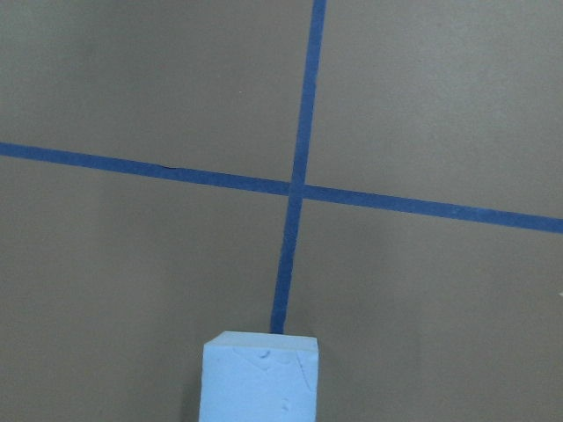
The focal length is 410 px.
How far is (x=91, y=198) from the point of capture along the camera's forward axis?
0.289 meters

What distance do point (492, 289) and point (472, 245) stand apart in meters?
0.030

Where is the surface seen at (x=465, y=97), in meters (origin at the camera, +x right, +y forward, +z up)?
(0.128, 0.281, 0.078)

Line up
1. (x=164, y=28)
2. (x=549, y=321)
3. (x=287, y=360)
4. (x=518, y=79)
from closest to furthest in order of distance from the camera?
(x=287, y=360) → (x=549, y=321) → (x=518, y=79) → (x=164, y=28)

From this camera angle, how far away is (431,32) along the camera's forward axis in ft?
0.947

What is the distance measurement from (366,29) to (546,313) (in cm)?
22.6

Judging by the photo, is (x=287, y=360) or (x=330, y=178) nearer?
(x=287, y=360)

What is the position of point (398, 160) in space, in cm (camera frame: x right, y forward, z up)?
(8.1, 27.9, 3.4)

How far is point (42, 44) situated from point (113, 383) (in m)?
0.253

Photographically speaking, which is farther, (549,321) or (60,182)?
(60,182)

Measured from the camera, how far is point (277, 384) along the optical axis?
206 millimetres

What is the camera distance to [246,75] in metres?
0.293

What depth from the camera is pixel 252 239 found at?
11.01 inches

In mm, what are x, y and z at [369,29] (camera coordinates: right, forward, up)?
(64, 292, 130)

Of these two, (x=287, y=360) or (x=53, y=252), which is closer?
(x=287, y=360)

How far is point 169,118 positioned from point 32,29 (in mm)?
131

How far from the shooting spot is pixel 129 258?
282 mm

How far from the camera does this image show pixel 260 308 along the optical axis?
0.273m

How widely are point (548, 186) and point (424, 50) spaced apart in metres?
0.124

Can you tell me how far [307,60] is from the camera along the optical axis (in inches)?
11.47

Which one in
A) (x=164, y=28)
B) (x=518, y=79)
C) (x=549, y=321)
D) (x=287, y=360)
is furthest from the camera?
(x=164, y=28)

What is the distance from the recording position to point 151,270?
0.281 meters

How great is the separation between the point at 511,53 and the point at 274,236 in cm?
20.8
